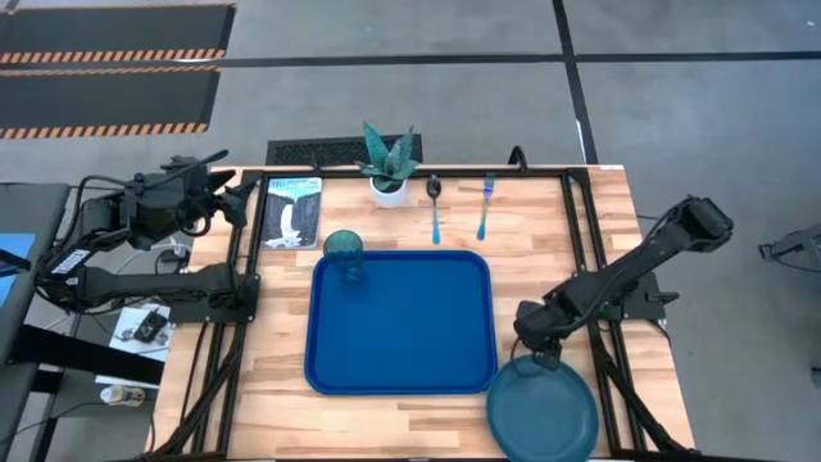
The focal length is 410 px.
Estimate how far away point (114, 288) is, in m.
0.791
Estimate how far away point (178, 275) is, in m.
0.871
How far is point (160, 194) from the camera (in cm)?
58.7
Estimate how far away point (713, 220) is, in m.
0.683
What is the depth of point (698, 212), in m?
0.695
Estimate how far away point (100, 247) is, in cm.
61.0
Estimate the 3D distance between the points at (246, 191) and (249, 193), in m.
0.010
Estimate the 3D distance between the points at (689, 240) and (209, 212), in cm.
80.7
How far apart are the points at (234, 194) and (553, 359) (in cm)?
69.1
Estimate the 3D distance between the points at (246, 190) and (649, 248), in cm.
71.4
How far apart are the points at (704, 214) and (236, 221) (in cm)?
79.4
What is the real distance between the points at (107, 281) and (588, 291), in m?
0.902
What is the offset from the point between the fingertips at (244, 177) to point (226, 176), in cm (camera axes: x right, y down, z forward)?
-3.3, -0.2, -0.5
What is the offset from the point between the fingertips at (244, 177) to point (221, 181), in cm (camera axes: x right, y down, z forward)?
-4.1, 0.8, -0.9
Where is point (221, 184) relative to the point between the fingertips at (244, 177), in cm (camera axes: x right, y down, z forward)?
-4.2, 1.3, -0.6
